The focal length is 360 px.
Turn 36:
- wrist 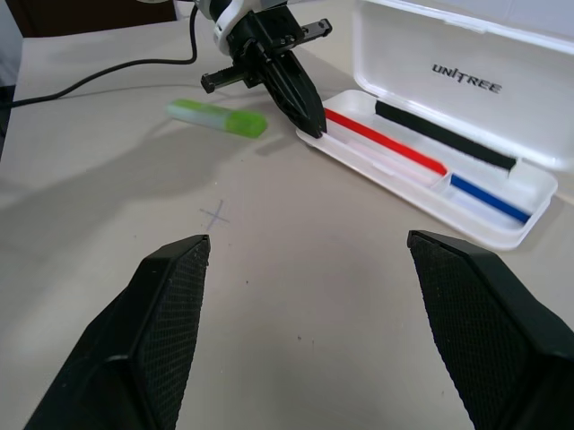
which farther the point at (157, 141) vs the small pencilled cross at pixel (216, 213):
The point at (157, 141).
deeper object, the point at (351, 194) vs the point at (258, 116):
The point at (258, 116).
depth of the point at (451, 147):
30 cm.
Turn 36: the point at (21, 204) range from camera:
28 cm.
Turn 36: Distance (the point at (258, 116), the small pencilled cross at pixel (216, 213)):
13 cm.
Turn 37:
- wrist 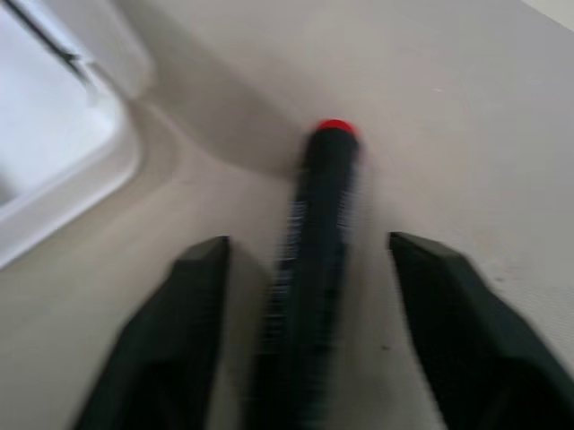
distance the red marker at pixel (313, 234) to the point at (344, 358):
3 cm.
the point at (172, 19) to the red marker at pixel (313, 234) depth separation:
4 cm.
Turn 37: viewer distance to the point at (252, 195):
11 cm.
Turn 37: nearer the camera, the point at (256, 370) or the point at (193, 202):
The point at (256, 370).
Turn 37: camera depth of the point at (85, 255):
9 cm.
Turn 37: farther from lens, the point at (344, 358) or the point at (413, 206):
The point at (413, 206).
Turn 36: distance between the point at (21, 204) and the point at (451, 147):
35 cm.
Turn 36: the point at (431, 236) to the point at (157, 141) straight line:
30 cm.
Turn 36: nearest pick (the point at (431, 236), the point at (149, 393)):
The point at (149, 393).
